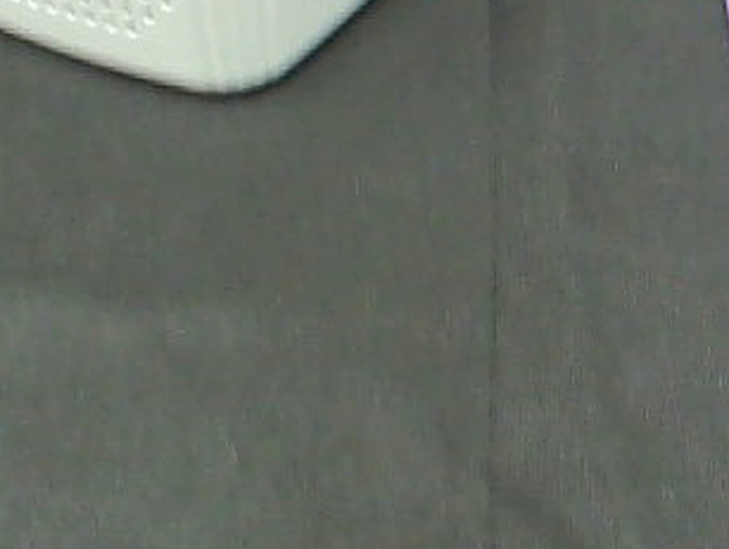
Tell me which of the point at x=445, y=196 and the point at x=487, y=447 sits nearer to the lens.
the point at x=487, y=447
the point at x=696, y=388 vs the point at x=13, y=217, which is further away
the point at x=13, y=217
How far does the point at x=179, y=338 sit from the point at x=696, y=388?
approx. 197 millimeters
Depth of the point at x=616, y=267 from the viewer?
approx. 471 millimeters
In this picture, how far from the camera is the point at x=179, y=338?
approx. 453 millimeters
Taking depth into account, what's the distance between the point at x=13, y=217 and the point at x=616, y=267?
approx. 250 millimeters
